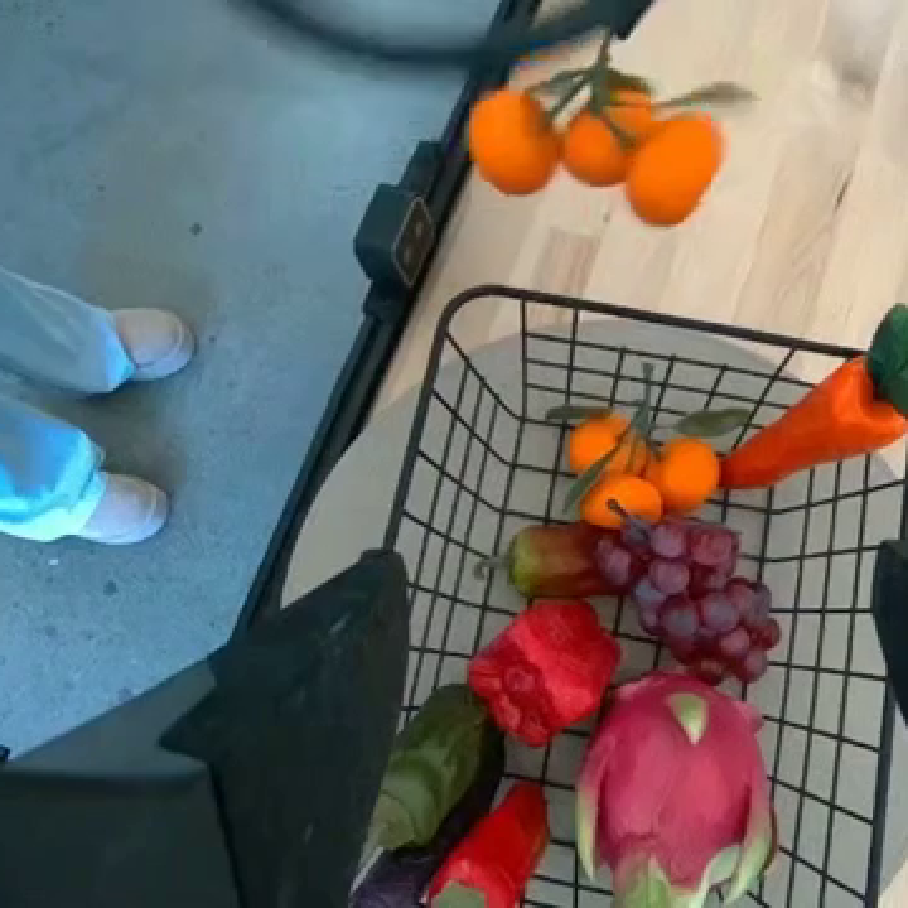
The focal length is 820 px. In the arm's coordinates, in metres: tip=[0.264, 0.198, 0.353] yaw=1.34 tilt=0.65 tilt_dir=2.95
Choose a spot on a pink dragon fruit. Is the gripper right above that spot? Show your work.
Pink dragon fruit: at (674, 783)
Going straight down, the gripper lands at: (590, 670)
Offset right in the image ~ 0.035 m
Offset up in the image ~ -0.047 m
Image right, in the arm's axes = (cos(yaw), sin(yaw)) = (cos(1.34), sin(1.34)) = (0.229, 0.973)
Image up, in the arm's axes = (-sin(yaw), cos(yaw)) = (-0.973, 0.229)
Move = offset right * image right + offset up * image up = 0.035 * (0.229, 0.973) + (-0.047) * (-0.973, 0.229) = (0.054, 0.023) m
Goal = tip + move = (0.264, 0.198) + (0.054, 0.023) = (0.318, 0.221) m
Distance to move = sqrt(0.054**2 + 0.023**2) = 0.059 m
Lined up (within 0.02 m)? 0.059 >= 0.02, so no
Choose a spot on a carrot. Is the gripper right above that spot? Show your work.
Carrot: at (851, 402)
Going straight down, the gripper lands at: (590, 670)
Offset right in the image ~ 0.113 m
Offset up in the image ~ 0.110 m
Image right, in the arm's axes = (cos(yaw), sin(yaw)) = (cos(1.34), sin(1.34)) = (0.229, 0.973)
Image up, in the arm's axes = (-sin(yaw), cos(yaw)) = (-0.973, 0.229)
Move = offset right * image right + offset up * image up = 0.113 * (0.229, 0.973) + 0.110 * (-0.973, 0.229) = (-0.081, 0.135) m
Goal = tip + move = (0.264, 0.198) + (-0.081, 0.135) = (0.183, 0.333) m
Distance to move = sqrt((-0.081)**2 + 0.135**2) = 0.157 m
Lined up (within 0.02 m)? 0.157 >= 0.02, so no
